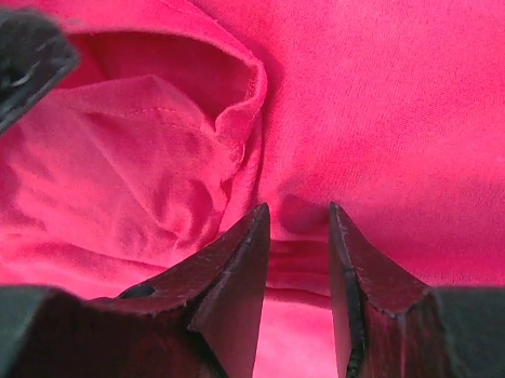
Should the end effector go left or right so it's aligned with the cloth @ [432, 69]? Return JSON.
Answer:
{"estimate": "right"}
